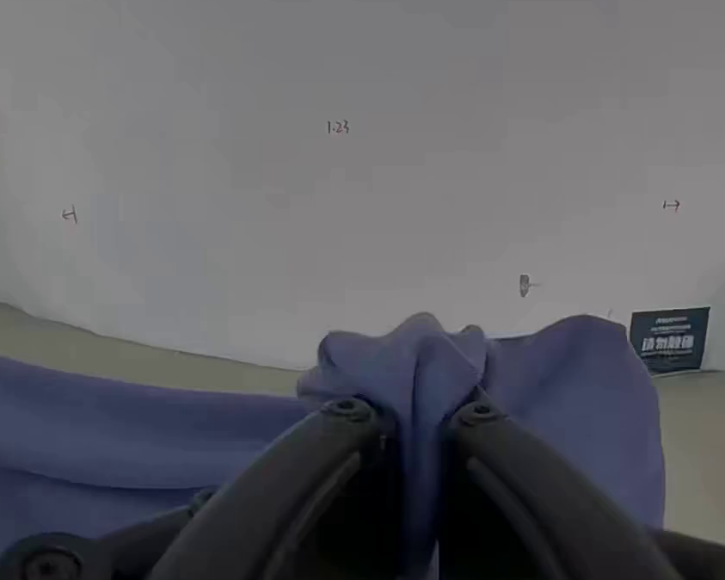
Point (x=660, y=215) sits 76.8 cm from the camera.
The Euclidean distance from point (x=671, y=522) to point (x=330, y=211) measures 72.8 cm.
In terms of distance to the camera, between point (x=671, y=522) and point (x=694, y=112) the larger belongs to point (x=694, y=112).
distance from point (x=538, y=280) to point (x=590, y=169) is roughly 22.2 cm
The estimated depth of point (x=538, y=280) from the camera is 85.4 cm.
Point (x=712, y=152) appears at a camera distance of 70.3 cm.
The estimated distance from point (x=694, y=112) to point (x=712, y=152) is 8.6 cm.
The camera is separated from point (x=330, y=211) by 86.6 cm.
